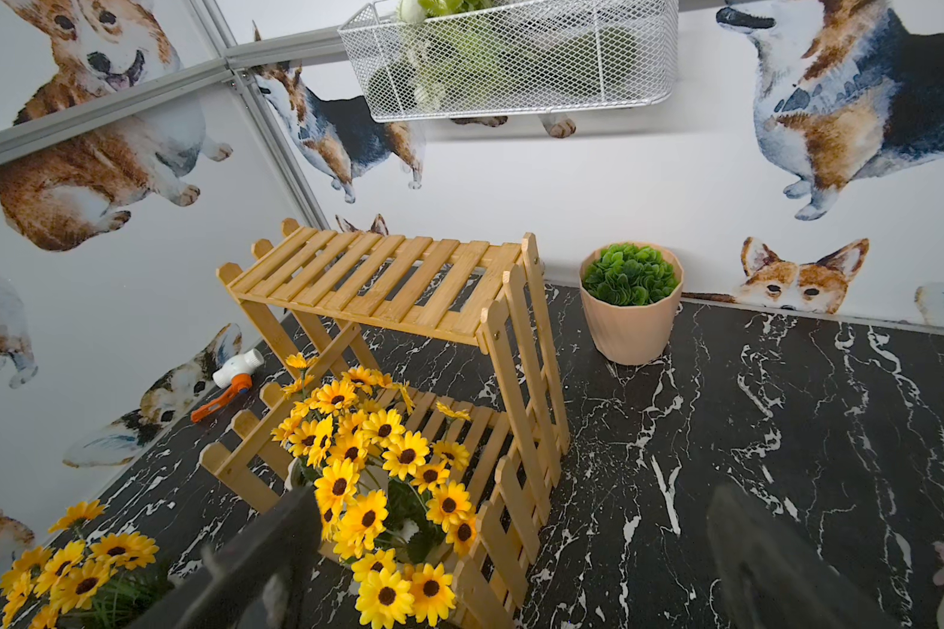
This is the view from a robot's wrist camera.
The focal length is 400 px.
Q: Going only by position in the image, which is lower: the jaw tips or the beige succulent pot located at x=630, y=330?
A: The jaw tips are lower in the image.
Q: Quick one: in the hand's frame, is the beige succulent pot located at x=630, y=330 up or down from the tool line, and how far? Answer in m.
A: You'd move 0.202 m down.
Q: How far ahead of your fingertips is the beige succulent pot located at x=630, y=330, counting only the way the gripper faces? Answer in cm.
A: 37.5 cm from the fingertips.
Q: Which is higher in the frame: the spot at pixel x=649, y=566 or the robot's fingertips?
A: In the frame, the robot's fingertips appear higher than the spot at pixel x=649, y=566.
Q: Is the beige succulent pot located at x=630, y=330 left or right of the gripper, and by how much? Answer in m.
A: 0.144 m right.
